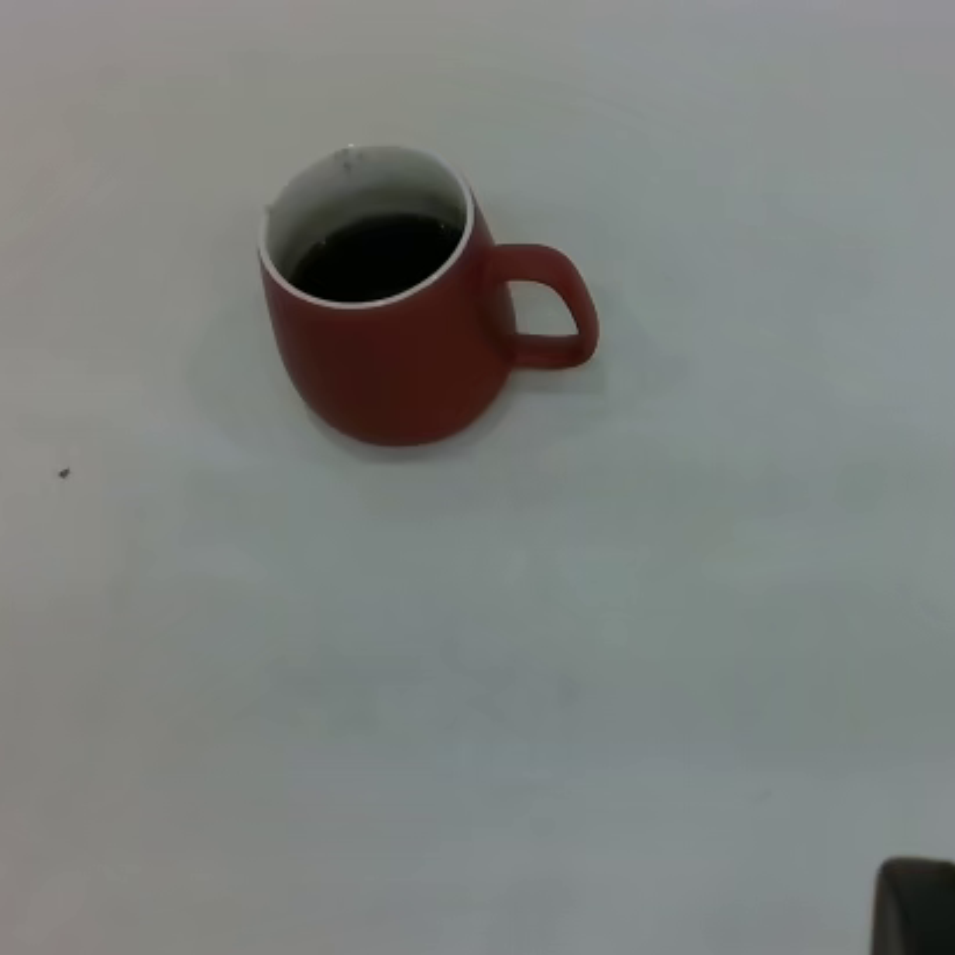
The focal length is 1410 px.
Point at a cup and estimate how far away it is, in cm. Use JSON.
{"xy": [391, 326], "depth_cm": 50.9}
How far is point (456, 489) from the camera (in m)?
0.560
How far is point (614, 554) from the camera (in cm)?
54.2
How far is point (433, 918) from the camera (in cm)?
47.5
